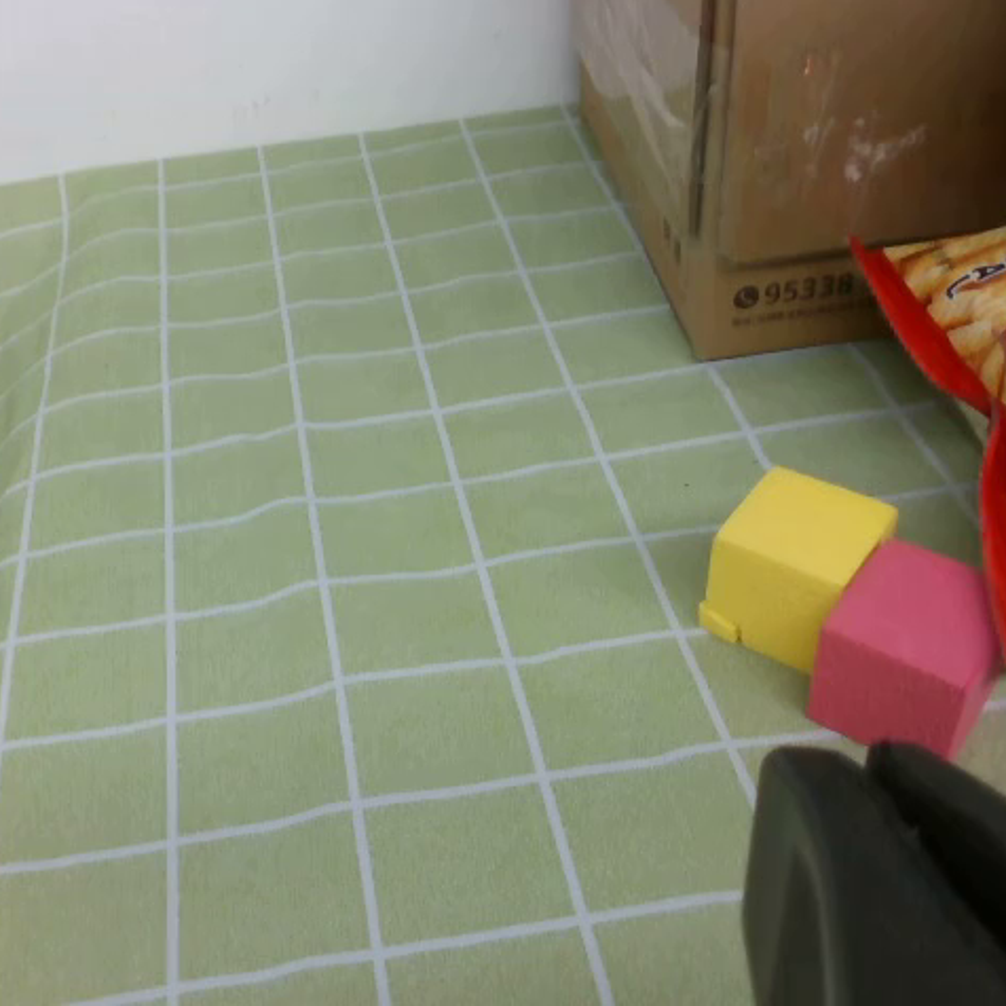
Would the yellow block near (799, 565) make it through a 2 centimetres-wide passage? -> no
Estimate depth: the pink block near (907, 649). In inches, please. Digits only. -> 12.2
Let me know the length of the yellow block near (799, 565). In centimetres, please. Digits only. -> 5.1
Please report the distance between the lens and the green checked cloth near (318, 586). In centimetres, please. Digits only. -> 40.0
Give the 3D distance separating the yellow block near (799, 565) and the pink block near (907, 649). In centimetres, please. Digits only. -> 3.6
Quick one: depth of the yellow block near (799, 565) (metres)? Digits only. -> 0.334
